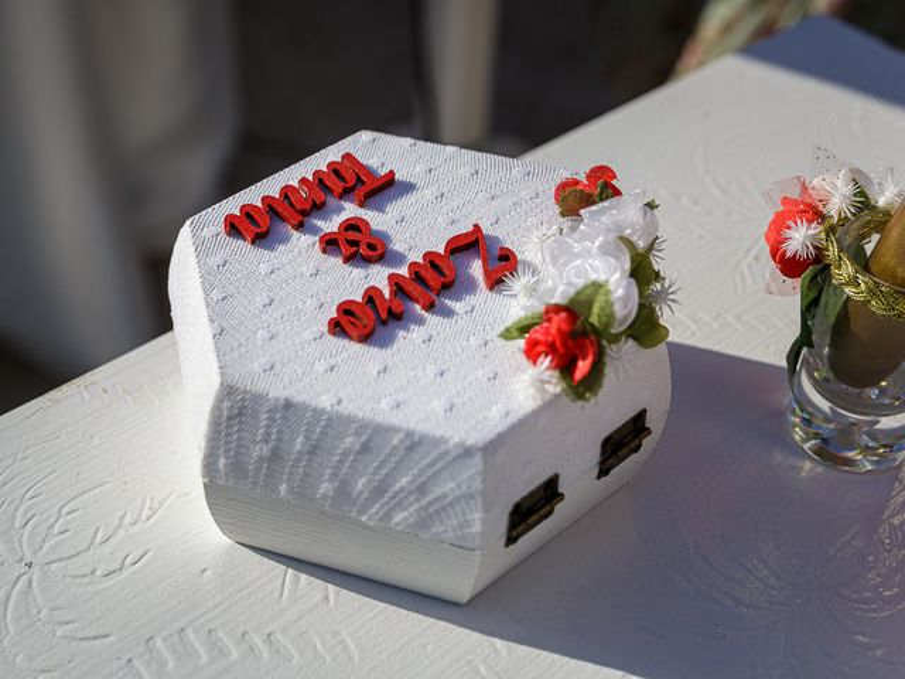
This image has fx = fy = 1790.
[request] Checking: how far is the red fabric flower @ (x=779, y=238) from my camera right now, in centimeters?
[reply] 54.8
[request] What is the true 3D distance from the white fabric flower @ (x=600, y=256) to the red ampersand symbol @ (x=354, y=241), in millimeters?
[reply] 82
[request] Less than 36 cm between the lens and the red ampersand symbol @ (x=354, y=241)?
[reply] No
